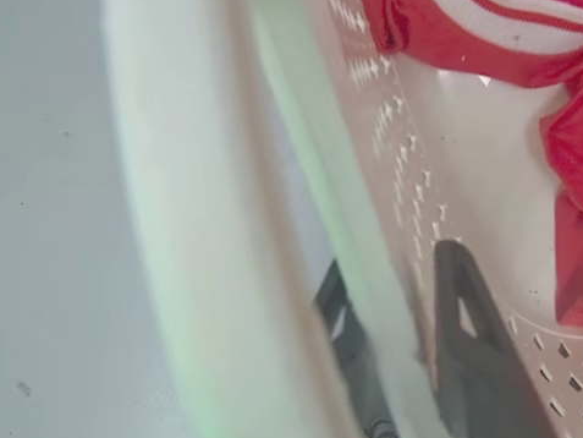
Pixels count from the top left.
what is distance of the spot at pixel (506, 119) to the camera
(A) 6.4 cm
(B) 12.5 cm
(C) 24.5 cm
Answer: C
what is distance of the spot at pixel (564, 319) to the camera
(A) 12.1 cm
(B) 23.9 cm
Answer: B
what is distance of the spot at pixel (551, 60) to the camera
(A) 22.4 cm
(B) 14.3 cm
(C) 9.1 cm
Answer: A
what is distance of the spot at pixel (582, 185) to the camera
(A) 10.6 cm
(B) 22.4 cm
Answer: B
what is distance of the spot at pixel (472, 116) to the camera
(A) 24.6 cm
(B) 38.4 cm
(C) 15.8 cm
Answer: A
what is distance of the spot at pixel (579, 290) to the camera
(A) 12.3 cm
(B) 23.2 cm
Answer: B
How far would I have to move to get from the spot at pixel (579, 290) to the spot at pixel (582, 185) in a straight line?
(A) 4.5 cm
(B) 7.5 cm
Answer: A
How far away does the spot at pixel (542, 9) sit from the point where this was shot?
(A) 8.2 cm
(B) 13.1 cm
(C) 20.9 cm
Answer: C
